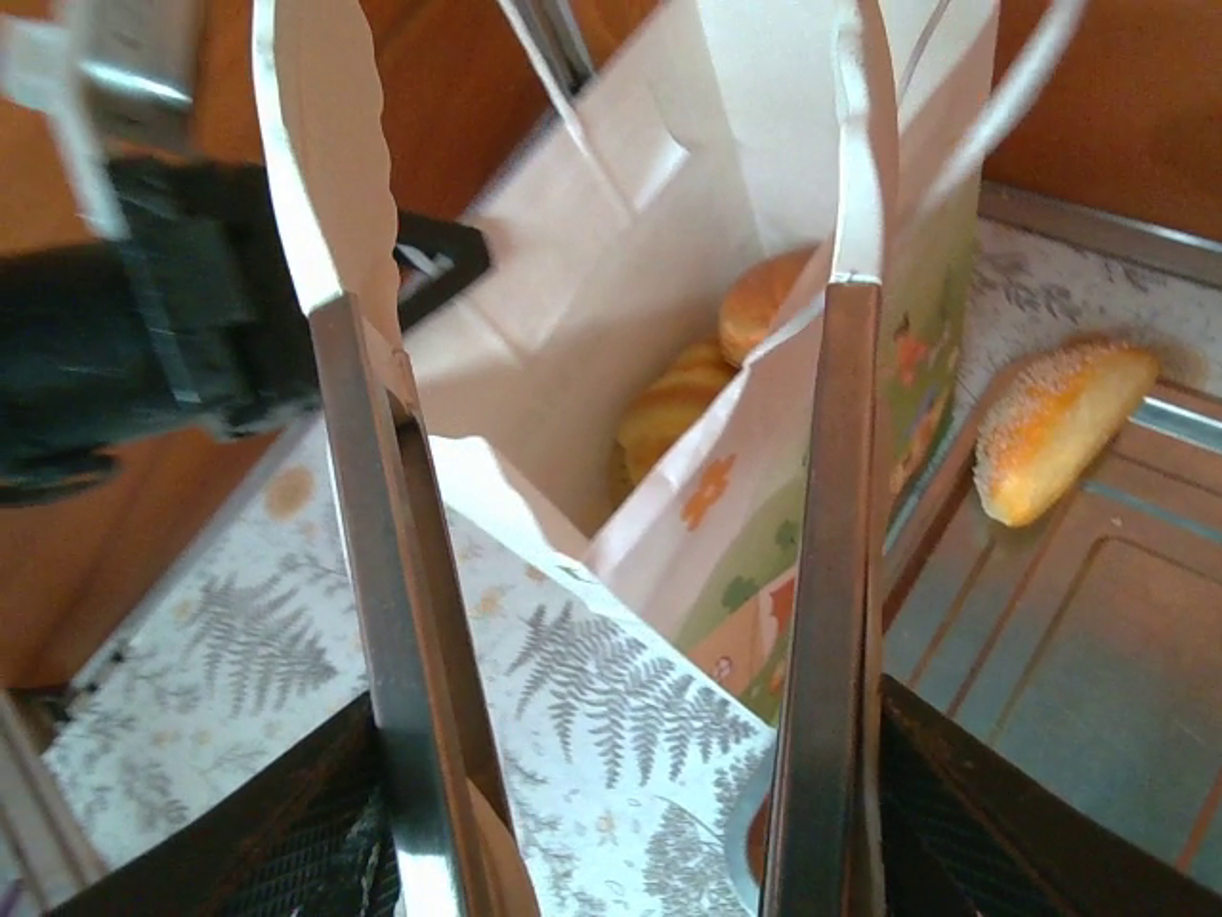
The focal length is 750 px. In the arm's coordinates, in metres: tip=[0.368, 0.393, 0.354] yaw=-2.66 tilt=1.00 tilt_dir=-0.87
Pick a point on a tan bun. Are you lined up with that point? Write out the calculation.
Tan bun: pixel (1062, 409)
Going straight down, the gripper lands at: (834, 822)
Gap right in the image ≈ 0.140 m
Gap up in the image ≈ 0.179 m
Image right, in the arm's axes = (cos(yaw), sin(yaw)) = (cos(-2.66), sin(-2.66)) = (-0.886, -0.463)
Image up, in the arm's axes = (-sin(yaw), cos(yaw)) = (0.463, -0.886)
Move = gap right * image right + gap up * image up = 0.140 * (-0.886, -0.463) + 0.179 * (0.463, -0.886) = (-0.041, -0.223) m
Goal = tip + move = (0.368, 0.393) + (-0.041, -0.223) = (0.327, 0.170) m
Distance to move = sqrt((-0.041)^2 + (-0.223)^2) = 0.227 m
Lined up (within 0.02 m)? 0.227 >= 0.02, so no
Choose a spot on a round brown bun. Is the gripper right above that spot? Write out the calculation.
Round brown bun: pixel (753, 304)
Going straight down, the gripper lands at: (834, 822)
Gap right in the image ≈ 0.006 m, after correcting for the viewing angle (in raw pixels, the point is left of the landing spot)
Gap up in the image ≈ 0.200 m
Image right, in the arm's axes = (cos(yaw), sin(yaw)) = (cos(-2.66), sin(-2.66)) = (-0.886, -0.463)
Image up, in the arm's axes = (-sin(yaw), cos(yaw)) = (0.463, -0.886)
Move = gap right * image right + gap up * image up = 0.006 * (-0.886, -0.463) + 0.200 * (0.463, -0.886) = (0.087, -0.180) m
Goal = tip + move = (0.368, 0.393) + (0.087, -0.180) = (0.455, 0.213) m
Distance to move = sqrt(0.087^2 + (-0.180)^2) = 0.200 m
Lined up (within 0.02 m)? 0.200 >= 0.02, so no
